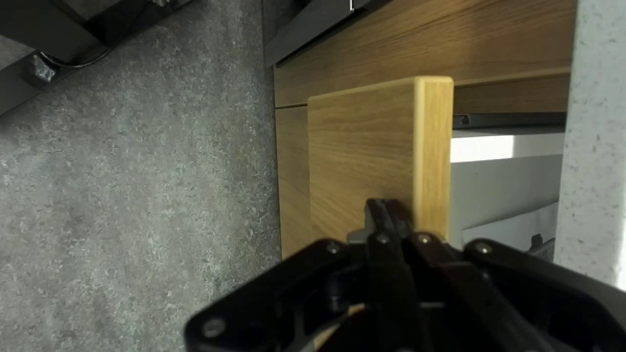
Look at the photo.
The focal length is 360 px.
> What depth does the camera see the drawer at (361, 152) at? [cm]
From the lens, the drawer at (361, 152) is about 19.6 cm away.
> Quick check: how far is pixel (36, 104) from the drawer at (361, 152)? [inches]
The direct distance between pixel (36, 104) and the drawer at (361, 152) works out to 36.3 in.
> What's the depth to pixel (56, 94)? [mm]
Pixel (56, 94) lies at roughly 830 mm from the camera.
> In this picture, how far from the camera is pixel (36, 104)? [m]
In camera coordinates, pixel (36, 104) has a depth of 0.821 m.
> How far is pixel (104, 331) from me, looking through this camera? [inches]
Pixel (104, 331) is at a depth of 36.9 in.
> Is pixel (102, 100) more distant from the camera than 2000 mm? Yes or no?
no
